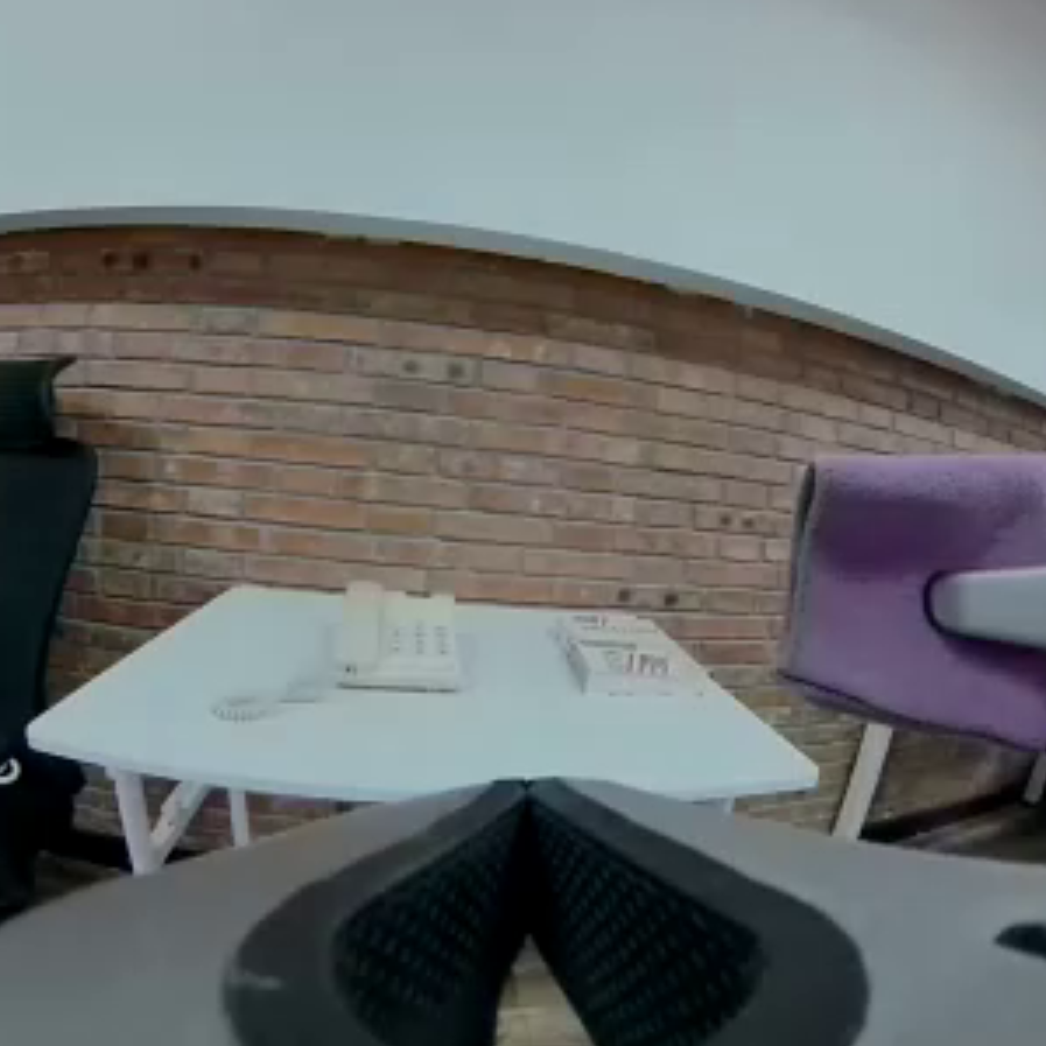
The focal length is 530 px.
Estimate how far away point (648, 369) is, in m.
1.045
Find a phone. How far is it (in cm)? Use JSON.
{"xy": [397, 641], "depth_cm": 66.5}
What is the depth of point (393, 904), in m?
0.065
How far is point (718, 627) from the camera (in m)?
1.133
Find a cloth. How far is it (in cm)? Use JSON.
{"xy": [886, 526], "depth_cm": 18.9}
